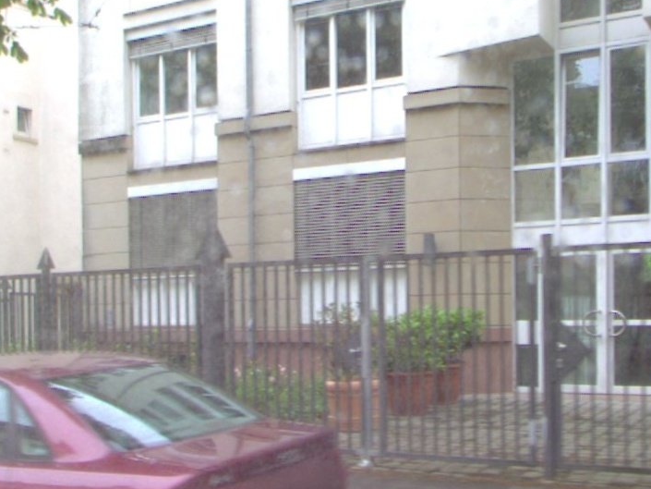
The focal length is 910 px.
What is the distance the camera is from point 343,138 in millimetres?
15879

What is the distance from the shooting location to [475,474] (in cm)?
812

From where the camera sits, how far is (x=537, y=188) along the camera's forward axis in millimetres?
15363

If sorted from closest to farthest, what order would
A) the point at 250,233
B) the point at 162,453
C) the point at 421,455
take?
the point at 162,453, the point at 421,455, the point at 250,233

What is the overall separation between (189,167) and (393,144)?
417cm

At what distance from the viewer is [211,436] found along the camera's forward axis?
4.27 m

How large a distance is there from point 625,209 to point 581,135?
1.80m

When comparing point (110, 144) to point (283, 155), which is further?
point (110, 144)

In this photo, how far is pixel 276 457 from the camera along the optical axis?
4114 millimetres

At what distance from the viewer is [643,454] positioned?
28.8 feet

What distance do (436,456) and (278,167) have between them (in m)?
8.76

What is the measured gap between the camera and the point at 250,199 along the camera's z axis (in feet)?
53.5

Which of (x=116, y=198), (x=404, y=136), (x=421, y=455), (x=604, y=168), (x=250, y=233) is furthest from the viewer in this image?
(x=116, y=198)

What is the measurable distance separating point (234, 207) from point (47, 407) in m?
12.5

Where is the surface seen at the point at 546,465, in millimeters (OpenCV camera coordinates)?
(1966, 1890, 7977)

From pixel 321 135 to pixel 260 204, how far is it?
1.59 meters

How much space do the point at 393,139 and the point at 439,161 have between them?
0.99 m

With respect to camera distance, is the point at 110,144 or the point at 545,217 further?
the point at 110,144

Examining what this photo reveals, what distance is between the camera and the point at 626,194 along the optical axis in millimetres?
16372

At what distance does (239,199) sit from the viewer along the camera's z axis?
54.4 feet

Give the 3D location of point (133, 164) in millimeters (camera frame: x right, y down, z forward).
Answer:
(-3782, -1512, 18014)

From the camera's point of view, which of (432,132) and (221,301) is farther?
(432,132)

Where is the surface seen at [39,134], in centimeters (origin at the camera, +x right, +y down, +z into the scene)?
(-856, -312, 2735)
